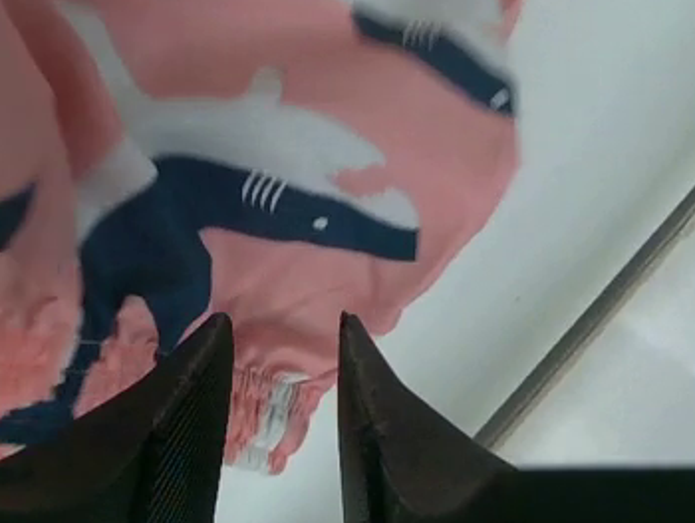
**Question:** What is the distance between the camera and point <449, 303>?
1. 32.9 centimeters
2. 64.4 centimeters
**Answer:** 1

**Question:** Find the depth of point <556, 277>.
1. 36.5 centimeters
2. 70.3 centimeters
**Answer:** 1

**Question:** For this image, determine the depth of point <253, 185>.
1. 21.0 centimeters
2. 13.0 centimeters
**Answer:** 1

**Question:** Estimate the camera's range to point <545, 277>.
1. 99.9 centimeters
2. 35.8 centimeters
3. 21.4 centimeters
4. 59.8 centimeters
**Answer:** 2

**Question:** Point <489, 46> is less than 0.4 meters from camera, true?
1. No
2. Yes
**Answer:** 2

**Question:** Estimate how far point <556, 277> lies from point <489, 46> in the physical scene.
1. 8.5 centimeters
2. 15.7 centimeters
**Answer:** 2

